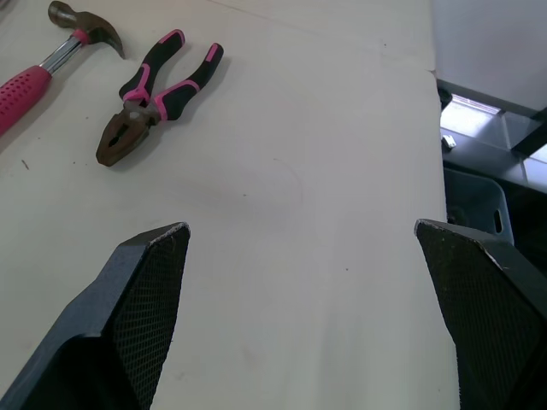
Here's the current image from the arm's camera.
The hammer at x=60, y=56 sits 264 mm from the camera.
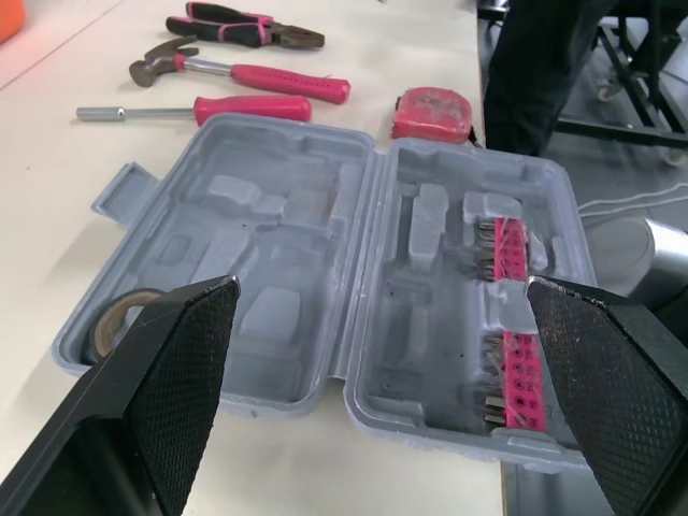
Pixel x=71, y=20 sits 420 mm from the camera.
